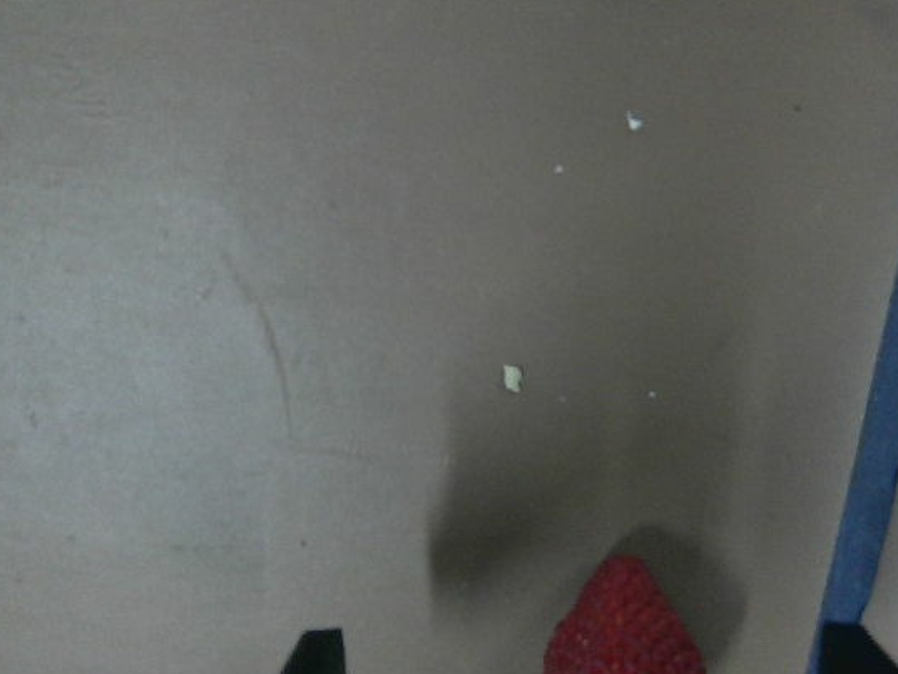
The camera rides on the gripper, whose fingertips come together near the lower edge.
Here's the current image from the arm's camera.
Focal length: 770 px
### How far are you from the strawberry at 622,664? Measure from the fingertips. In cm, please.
1.6 centimetres

